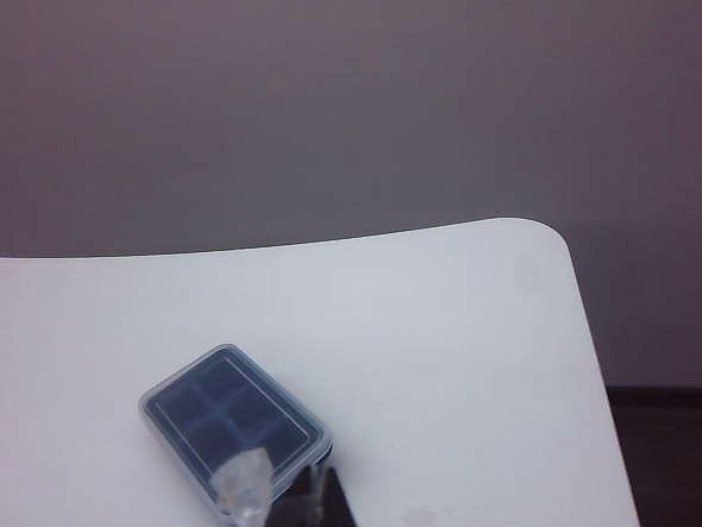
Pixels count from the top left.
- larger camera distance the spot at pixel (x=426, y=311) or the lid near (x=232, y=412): The spot at pixel (x=426, y=311).
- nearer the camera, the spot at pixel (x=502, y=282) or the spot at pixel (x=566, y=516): The spot at pixel (x=566, y=516).
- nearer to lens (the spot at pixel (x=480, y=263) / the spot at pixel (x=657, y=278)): The spot at pixel (x=480, y=263).
